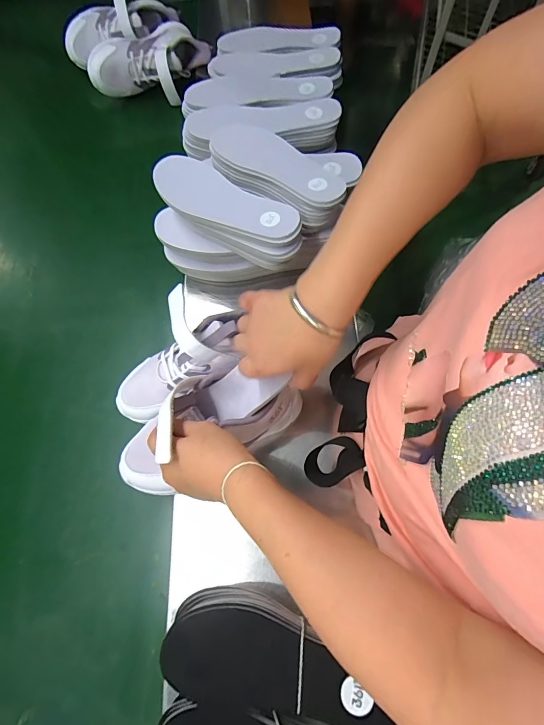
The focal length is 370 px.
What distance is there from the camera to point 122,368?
514mm

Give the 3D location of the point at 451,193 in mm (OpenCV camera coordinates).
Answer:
(133, -124, 270)

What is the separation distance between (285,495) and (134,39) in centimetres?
85.3

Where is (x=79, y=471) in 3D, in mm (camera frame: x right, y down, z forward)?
(-245, 139, 467)

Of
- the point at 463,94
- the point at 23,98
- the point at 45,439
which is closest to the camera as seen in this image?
the point at 463,94

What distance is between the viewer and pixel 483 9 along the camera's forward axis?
1.36 metres

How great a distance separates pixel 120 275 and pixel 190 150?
22.8cm

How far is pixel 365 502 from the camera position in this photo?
0.36m

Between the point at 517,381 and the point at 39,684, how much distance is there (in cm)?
52.7

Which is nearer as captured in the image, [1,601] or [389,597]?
[389,597]

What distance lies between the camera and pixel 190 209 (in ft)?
1.41

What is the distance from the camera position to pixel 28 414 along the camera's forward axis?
49.5 centimetres

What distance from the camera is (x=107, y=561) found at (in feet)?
1.40

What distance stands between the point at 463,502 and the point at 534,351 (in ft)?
0.25

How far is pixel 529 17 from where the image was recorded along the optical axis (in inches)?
8.51

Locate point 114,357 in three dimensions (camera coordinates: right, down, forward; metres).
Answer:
(-0.224, -0.007, 0.523)

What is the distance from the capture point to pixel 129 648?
0.39 metres

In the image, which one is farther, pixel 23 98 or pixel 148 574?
pixel 23 98

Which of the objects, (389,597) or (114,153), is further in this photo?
(114,153)

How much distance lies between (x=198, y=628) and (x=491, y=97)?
462mm

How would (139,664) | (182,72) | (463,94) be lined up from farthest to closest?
(182,72)
(139,664)
(463,94)

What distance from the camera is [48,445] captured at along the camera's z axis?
0.48 meters

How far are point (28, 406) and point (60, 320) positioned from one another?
135 mm
